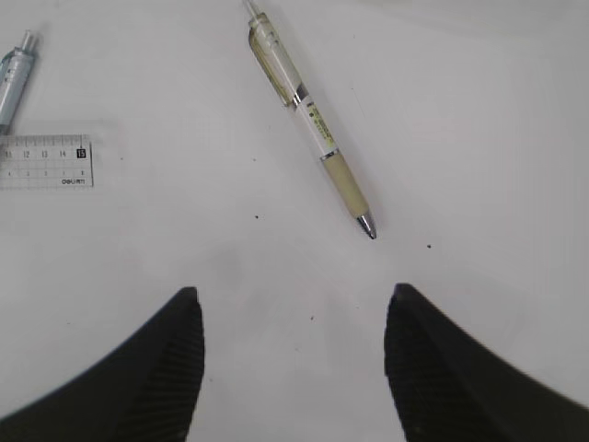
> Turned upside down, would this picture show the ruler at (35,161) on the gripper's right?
Yes.
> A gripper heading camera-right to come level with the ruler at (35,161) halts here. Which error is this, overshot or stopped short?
Overshot.
